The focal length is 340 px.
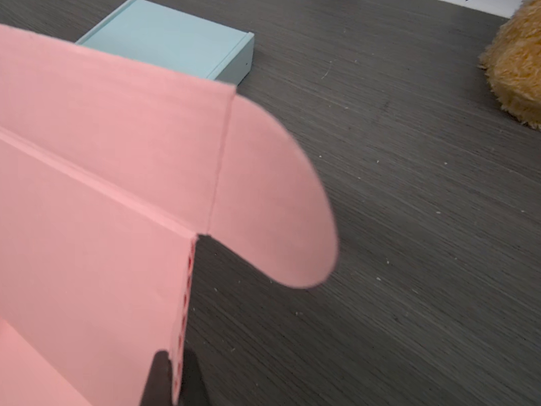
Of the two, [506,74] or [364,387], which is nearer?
[364,387]

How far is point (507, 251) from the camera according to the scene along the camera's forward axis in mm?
284

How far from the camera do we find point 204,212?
3.50 inches

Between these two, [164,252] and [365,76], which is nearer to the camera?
[164,252]

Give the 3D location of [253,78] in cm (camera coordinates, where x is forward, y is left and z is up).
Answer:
(35.2, 1.9, 12.1)

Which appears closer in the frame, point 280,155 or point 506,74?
point 280,155

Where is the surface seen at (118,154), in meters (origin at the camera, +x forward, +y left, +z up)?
(0.094, 0.046, 0.013)

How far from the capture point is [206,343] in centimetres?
22.0

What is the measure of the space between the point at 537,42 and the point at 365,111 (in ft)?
0.37

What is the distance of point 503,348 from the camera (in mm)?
250

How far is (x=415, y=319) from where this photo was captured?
0.820 ft

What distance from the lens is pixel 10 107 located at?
0.350 ft

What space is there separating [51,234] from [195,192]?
0.251 ft

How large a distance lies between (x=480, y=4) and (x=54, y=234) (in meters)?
0.54

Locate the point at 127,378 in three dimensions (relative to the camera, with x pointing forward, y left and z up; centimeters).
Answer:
(12.6, 5.5, -6.3)

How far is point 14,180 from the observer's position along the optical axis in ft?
0.39

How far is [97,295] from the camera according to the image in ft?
0.39

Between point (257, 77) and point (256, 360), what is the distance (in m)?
0.25

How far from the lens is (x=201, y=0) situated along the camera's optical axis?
423 mm

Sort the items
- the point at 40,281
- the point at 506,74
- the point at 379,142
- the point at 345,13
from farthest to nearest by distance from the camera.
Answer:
1. the point at 345,13
2. the point at 379,142
3. the point at 506,74
4. the point at 40,281

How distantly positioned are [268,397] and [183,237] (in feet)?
0.51

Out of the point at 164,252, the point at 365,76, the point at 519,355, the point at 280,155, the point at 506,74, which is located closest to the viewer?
the point at 280,155
